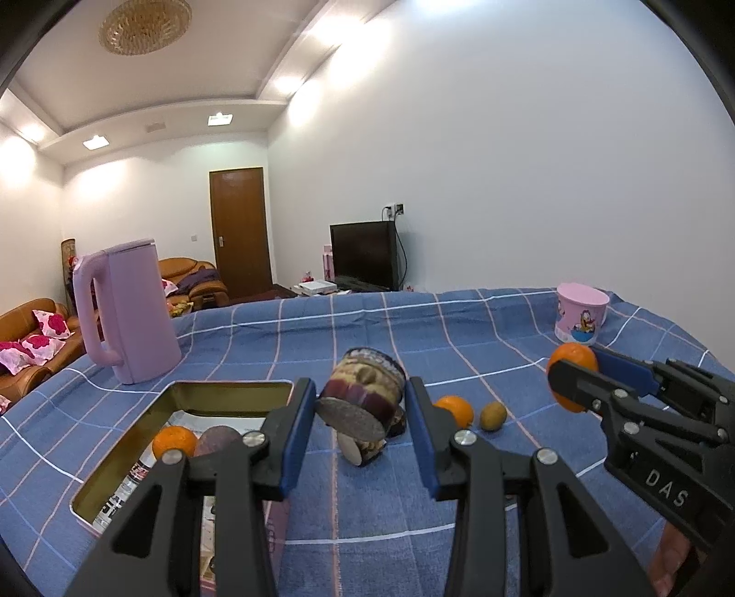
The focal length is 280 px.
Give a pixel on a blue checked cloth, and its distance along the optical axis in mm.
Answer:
(482, 331), 435 mm

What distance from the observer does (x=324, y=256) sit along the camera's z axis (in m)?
2.45

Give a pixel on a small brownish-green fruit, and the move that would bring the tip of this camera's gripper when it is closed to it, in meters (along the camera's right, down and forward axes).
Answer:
[492, 416], offset (0.122, 0.059, 0.094)

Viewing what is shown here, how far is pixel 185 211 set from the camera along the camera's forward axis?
335.7cm

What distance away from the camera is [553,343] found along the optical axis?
380 millimetres

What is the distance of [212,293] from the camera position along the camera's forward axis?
297.1 centimetres

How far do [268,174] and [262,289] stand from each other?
1.89 m

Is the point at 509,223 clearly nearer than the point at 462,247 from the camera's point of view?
Yes

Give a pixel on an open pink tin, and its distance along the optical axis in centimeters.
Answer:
[229,390], 25.8 centimeters

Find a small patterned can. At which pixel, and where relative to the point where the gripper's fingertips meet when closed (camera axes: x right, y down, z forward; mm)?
[363, 386], offset (2, -7, -24)

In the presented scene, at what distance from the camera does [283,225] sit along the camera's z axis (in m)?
3.69

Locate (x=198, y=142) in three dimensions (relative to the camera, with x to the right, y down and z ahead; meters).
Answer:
(-2.465, -2.633, 3.180)

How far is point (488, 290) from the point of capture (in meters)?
0.48

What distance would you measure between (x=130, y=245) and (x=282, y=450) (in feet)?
1.36

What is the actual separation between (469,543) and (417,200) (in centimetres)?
171.0

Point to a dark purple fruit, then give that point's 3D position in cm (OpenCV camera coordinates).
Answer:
(219,439), at (-10.4, 9.3, 17.5)

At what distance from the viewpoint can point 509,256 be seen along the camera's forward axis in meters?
1.14

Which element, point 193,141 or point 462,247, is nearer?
point 462,247

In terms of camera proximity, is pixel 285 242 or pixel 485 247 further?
pixel 285 242

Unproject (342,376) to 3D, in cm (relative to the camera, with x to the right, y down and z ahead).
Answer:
(-0.7, 2.5, 11.2)

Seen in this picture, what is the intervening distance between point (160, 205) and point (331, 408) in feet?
14.66

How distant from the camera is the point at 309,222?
293.4 centimetres
